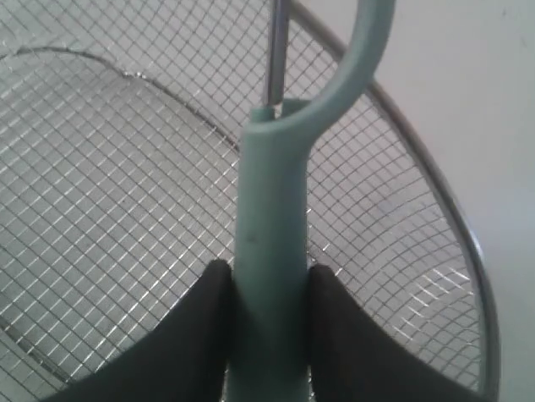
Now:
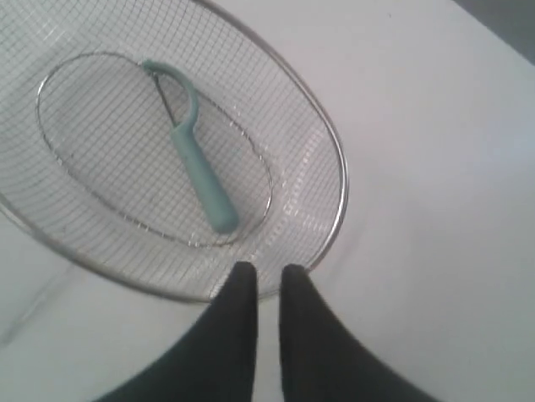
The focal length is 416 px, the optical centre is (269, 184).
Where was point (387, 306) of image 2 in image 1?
out of view
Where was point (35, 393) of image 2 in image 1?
out of view
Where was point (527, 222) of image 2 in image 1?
out of view
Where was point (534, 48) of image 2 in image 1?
out of view
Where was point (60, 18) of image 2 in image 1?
out of view
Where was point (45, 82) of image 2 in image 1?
out of view
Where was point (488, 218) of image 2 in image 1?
out of view
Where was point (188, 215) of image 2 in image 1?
hidden
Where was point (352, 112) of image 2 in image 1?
[468, 183]
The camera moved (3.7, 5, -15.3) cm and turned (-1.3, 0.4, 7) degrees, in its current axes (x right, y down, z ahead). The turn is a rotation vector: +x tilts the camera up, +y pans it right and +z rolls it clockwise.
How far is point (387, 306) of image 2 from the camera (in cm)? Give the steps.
Same point in image 1: out of view, so can't triangulate
Depth by eye ≈ 38.0 cm
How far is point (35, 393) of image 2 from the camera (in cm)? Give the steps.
Same point in image 1: out of view, so can't triangulate
Depth by eye ≈ 30.3 cm
